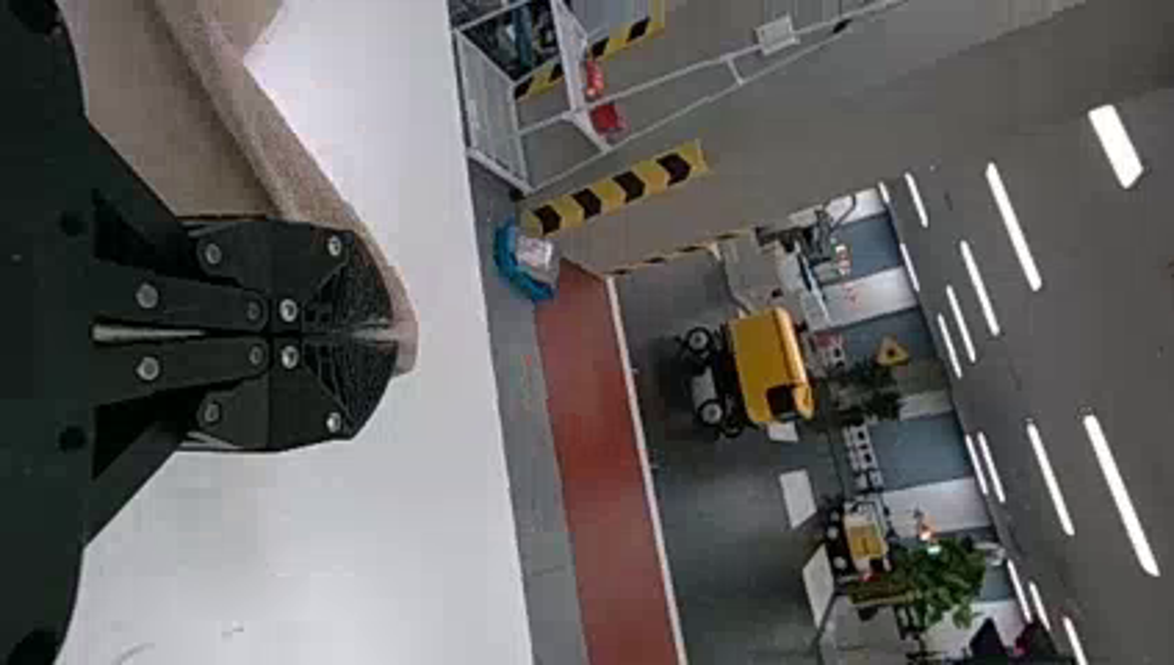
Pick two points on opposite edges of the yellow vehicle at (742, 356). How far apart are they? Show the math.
Actual size: about 75.1 cm
Edges: (733, 319), (760, 426)
Apparent size = sqrt((760 - 733)^2 + (426 - 319)^2) = 110 px
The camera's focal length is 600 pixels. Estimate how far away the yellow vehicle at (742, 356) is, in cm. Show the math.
Depth = focal length * actual size / apparent size = 600 * 75.1 / 110 = 409.6 cm
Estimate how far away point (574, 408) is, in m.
2.53
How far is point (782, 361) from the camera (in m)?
3.93
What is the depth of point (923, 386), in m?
13.24
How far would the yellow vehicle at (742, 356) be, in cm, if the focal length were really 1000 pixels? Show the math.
Depth = focal length * actual size / apparent size = 1000 * 75.1 / 110 = 682.7 cm
